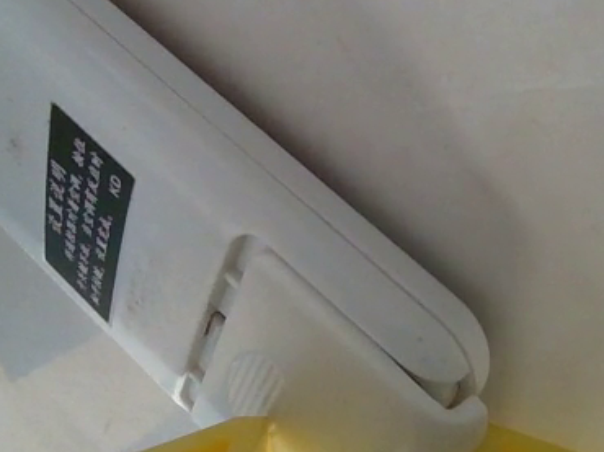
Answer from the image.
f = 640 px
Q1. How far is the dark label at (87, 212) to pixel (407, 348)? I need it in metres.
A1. 0.052 metres or so.

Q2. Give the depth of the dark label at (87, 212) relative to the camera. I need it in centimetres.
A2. Its depth is about 9.8 centimetres.

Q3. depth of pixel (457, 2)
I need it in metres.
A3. About 0.069 metres from the camera.

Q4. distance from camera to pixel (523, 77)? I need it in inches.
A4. It's roughly 2.6 inches from the lens.

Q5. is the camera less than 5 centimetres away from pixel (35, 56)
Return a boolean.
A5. false

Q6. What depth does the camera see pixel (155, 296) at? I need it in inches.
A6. Somewhere near 3.8 inches.

